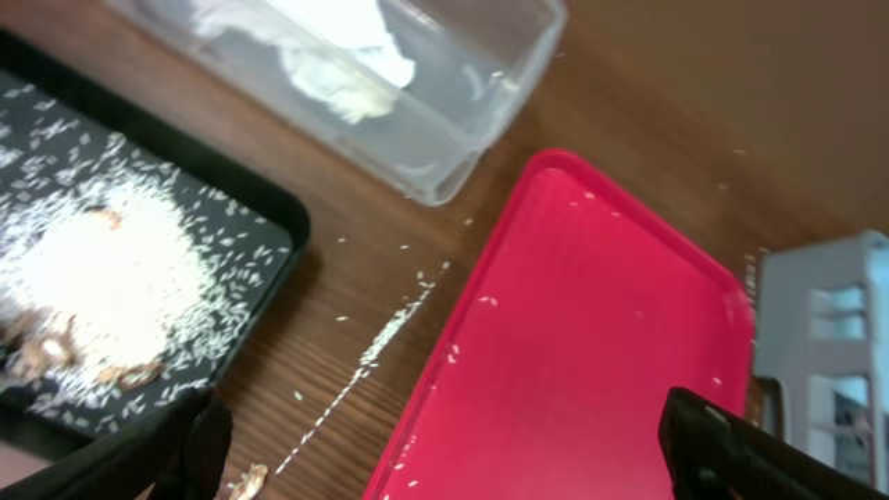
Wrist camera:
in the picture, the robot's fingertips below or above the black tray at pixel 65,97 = Below
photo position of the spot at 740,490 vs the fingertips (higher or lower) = Lower
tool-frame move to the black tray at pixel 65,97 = Left 10.0 inches / up 1.3 inches / forward 9.6 inches
